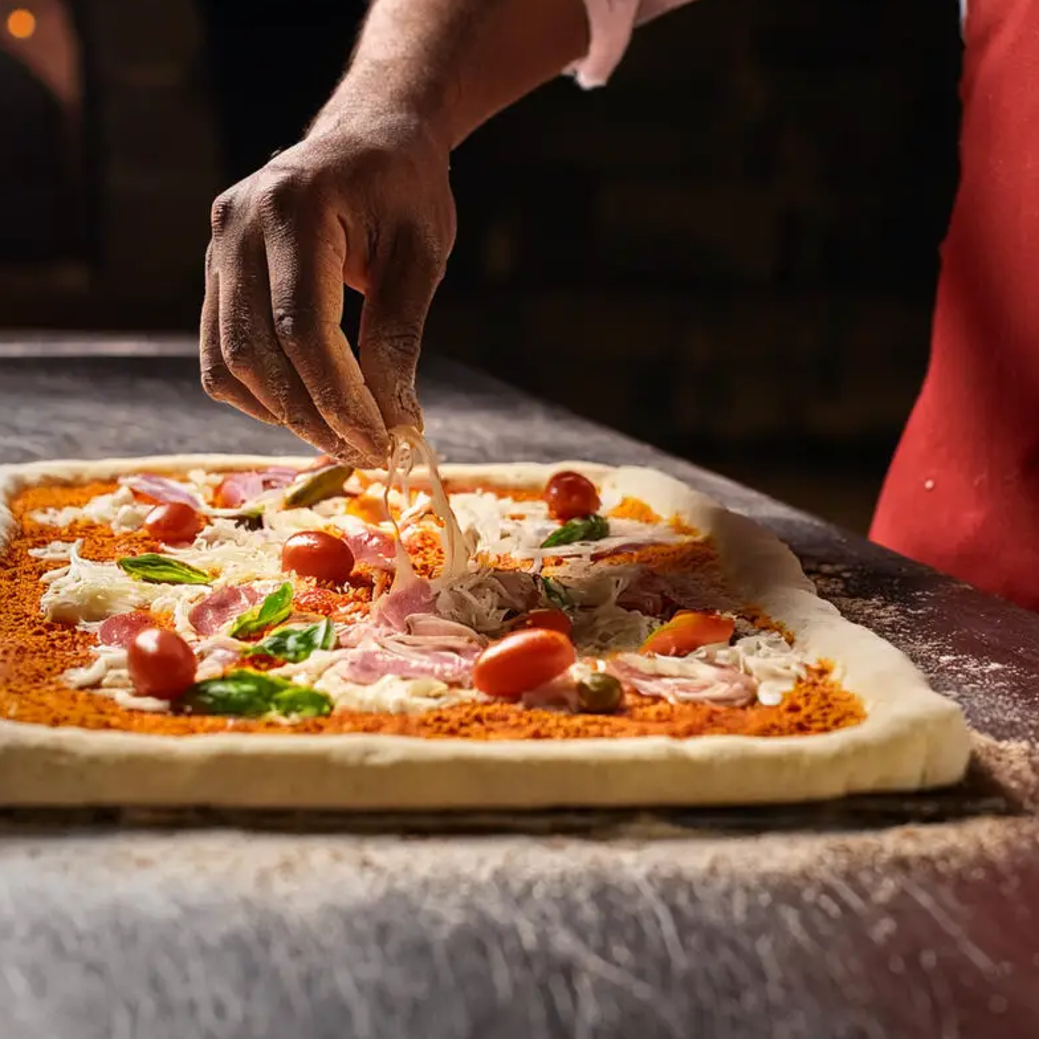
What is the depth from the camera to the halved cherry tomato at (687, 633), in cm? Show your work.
Edge pixels: (641, 649), (734, 621)
Physical size across the line of sight ≈ 3.3 cm
Size in pixels = √((734 − 641)² + (649 − 621)²) = 97 px
Focal length ≈ 1710 px
Depth = focal length × physical size ÷ size in pixels = 1710 × 3.3 ÷ 97 = 58.2 cm
